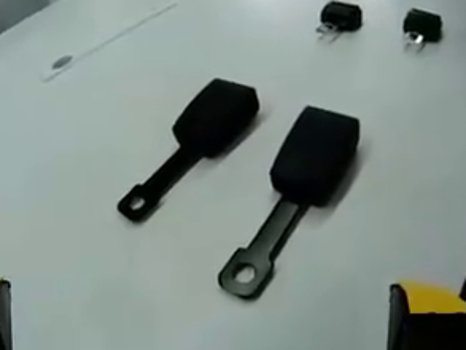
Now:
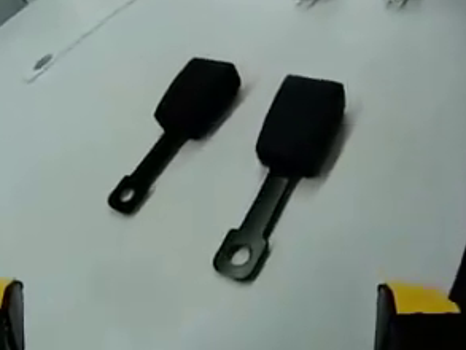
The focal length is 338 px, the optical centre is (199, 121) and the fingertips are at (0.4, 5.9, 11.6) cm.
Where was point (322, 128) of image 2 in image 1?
[335, 160]
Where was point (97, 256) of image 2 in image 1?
[101, 260]
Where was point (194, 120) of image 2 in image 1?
[211, 139]
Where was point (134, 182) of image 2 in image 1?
[145, 191]
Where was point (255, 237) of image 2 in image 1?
[261, 258]
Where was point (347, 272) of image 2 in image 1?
[350, 300]
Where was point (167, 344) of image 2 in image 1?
out of view
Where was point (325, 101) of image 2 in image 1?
[340, 134]
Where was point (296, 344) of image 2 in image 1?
out of view
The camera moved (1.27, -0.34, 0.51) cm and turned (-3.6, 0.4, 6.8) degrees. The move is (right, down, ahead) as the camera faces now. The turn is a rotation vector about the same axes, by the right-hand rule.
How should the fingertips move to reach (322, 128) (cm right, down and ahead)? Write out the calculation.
In image 1: (335, 160)
Lens distortion: too large to triangulate
Depth ≈ 21.4 cm
Right of the camera ≈ 8.2 cm
Down from the camera ≈ 0.5 cm
Offset = (right, down, depth) - fingertips = (8.2, 0.5, 21.4) - (0.4, 5.9, 11.6) = (7.8, -5.4, 9.8) cm
If I closed now, would that point be between the fingertips? no
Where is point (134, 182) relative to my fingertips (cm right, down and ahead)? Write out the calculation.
In image 1: (145, 191)
Lens distortion: small
Without the rotation = (145, 191) rotated by (3.6, -0.4, -6.8) degrees = (151, 175)
Shift in x = 151 - 134 = 17 px
Pixels from centre = 151 - 199 = -48 px
Depth = (focal length × move right - pixels from centre × move ahead) / shift = (338 × 1.27 - (-48) × 0.51) / 17 = (429.26 - (-24.48)) / 17 = 453.74 / 17 = 26.7 cm
Right of the camera ≈ -5.3 cm
Down from the camera ≈ 4.9 cm
Offset = (right, down, depth) - fingertips = (-5.3, 4.9, 26.7) - (0.4, 5.9, 11.6) = (-5.7, -1.0, 15.1) cm
If I closed now, would that point be between the fingertips? no
